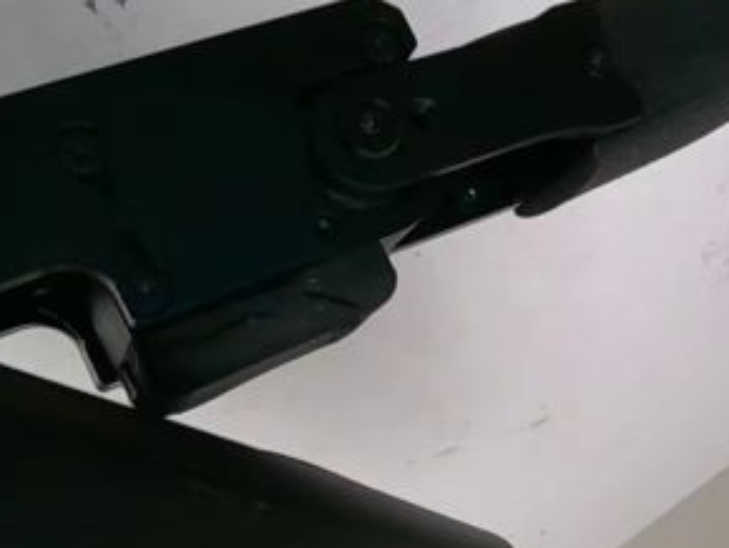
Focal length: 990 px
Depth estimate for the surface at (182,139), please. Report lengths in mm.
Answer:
82 millimeters
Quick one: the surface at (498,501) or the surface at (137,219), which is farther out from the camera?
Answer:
The surface at (498,501)
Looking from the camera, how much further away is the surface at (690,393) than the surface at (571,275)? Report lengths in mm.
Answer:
119 millimeters
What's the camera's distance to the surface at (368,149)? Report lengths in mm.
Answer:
86 millimeters
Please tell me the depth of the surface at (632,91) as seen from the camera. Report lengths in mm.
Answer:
97 millimeters
